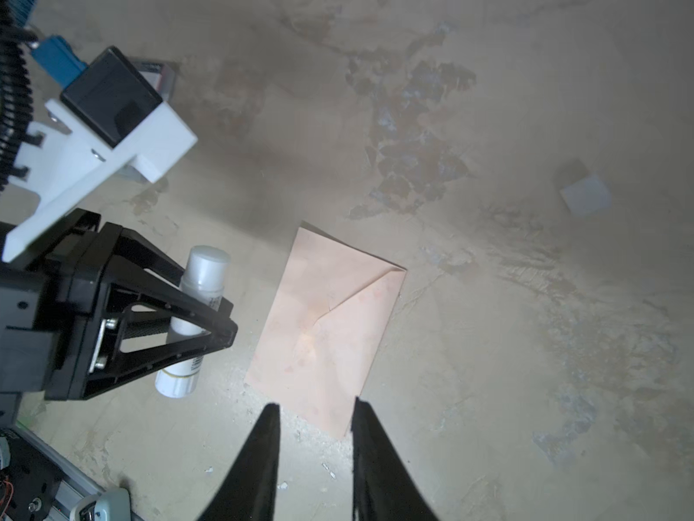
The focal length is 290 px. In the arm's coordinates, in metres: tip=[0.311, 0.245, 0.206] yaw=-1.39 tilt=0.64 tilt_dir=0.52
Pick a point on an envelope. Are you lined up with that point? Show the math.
Envelope: at (337, 291)
Spot straight below the gripper: (362, 341)
Offset right in the picture ≈ -0.022 m
Offset up in the picture ≈ 0.044 m
Picture right, in the arm's axes = (cos(yaw), sin(yaw)) = (cos(-1.39), sin(-1.39)) = (0.180, -0.984)
Picture up, in the arm's axes = (-sin(yaw), cos(yaw)) = (0.984, 0.180)
Move = offset right * picture right + offset up * picture up = -0.022 * (0.180, -0.984) + 0.044 * (0.984, 0.180) = (0.039, 0.030) m
New position = tip + move = (0.311, 0.245) + (0.039, 0.030) = (0.350, 0.275) m
Distance to move = sqrt(0.039^2 + 0.030^2) = 0.049 m
Lined up (within 0.02 m)? 0.049 >= 0.02, so no
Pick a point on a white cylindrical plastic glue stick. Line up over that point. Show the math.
White cylindrical plastic glue stick: at (201, 285)
Spot straight below the gripper: (362, 341)
Offset right in the picture ≈ -0.079 m
Offset up in the picture ≈ 0.045 m
Picture right, in the arm's axes = (cos(yaw), sin(yaw)) = (cos(-1.39), sin(-1.39)) = (0.180, -0.984)
Picture up, in the arm's axes = (-sin(yaw), cos(yaw)) = (0.984, 0.180)
Move = offset right * picture right + offset up * picture up = -0.079 * (0.180, -0.984) + 0.045 * (0.984, 0.180) = (0.030, 0.086) m
New position = tip + move = (0.311, 0.245) + (0.030, 0.086) = (0.341, 0.331) m
Distance to move = sqrt(0.030^2 + 0.086^2) = 0.091 m
Lined up to begin with (within 0.02 m)? 0.091 >= 0.02, so no
